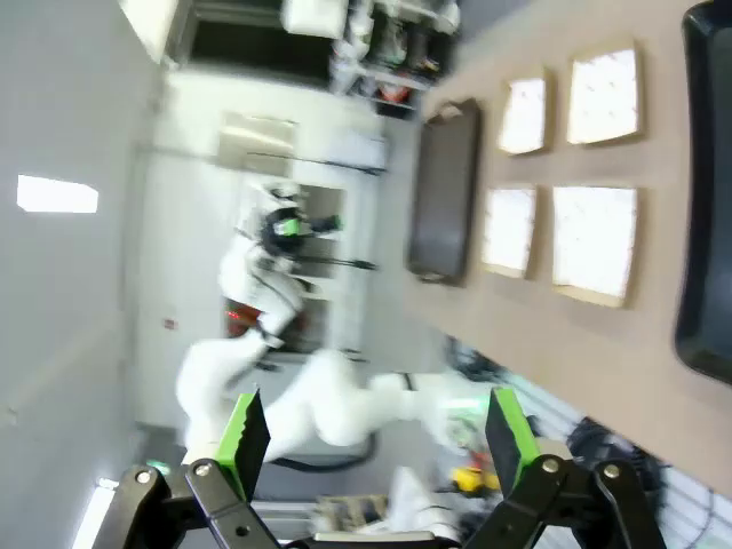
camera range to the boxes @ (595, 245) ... 47.5cm.
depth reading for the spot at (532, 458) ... 9.4cm.
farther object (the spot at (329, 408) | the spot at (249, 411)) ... The spot at (329, 408).
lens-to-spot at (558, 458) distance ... 9.3cm.
